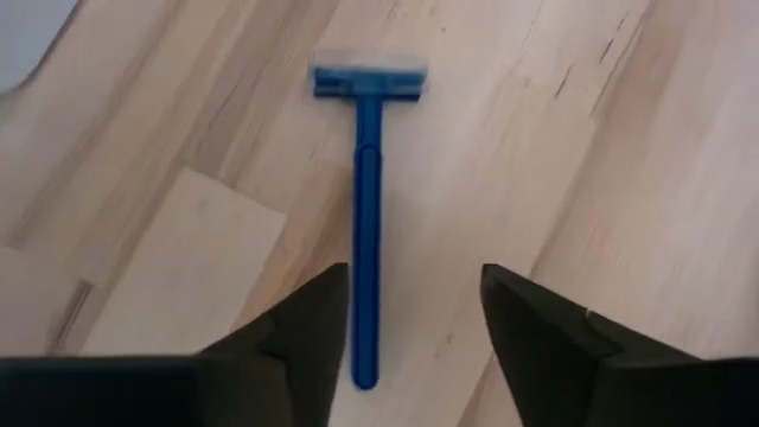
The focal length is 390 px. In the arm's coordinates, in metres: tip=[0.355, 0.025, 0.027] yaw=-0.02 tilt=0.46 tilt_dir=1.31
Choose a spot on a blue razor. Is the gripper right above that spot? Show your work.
Blue razor: pixel (364, 203)
Where the gripper would land: (399, 276)
Offset right in the picture ~ -0.014 m
Offset up in the picture ~ 0.026 m
Picture right, in the arm's axes = (cos(yaw), sin(yaw)) = (cos(-0.02), sin(-0.02)) = (1.000, -0.020)
Picture up, in the arm's axes = (-sin(yaw), cos(yaw)) = (0.020, 1.000)
Move = offset right * picture right + offset up * picture up = -0.014 * (1.000, -0.020) + 0.026 * (0.020, 1.000) = (-0.013, 0.026) m
Goal = tip + move = (0.355, 0.025) + (-0.013, 0.026) = (0.342, 0.051) m
Distance to move = sqrt((-0.013)**2 + 0.026**2) = 0.029 m
Lined up (within 0.02 m)? 0.029 >= 0.02, so no
